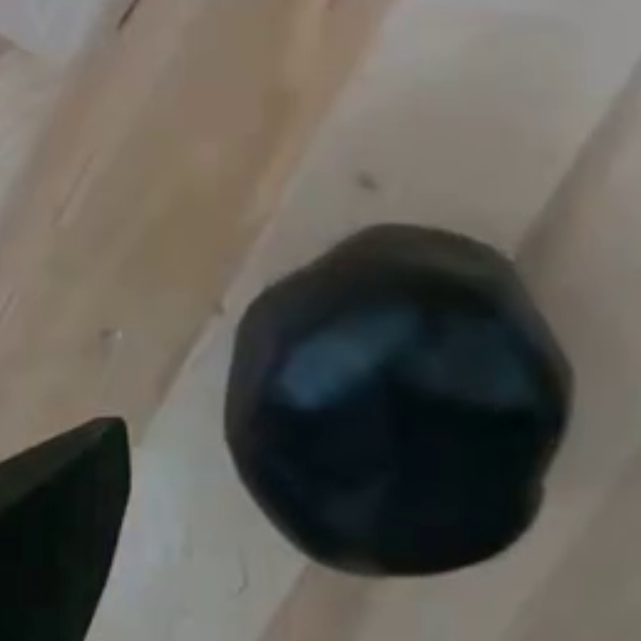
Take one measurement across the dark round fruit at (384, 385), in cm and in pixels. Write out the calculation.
Physical size ≈ 5.3 cm
Edge pixels: (313, 262), (485, 558)
Apparent size = √((485 − 313)² + (558 − 262)²) = 342 px
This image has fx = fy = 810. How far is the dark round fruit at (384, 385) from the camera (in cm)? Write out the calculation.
Distance from the camera = focal length × physical size ÷ apparent size = 810 × 5.3 ÷ 342 = 12.6 cm
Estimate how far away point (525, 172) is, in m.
0.150
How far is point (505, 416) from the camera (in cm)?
11.8
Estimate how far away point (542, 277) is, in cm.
15.7
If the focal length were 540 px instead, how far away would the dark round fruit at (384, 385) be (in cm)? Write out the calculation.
Distance from the camera = focal length × physical size ÷ apparent size = 540 × 5.3 ÷ 342 = 8.4 cm
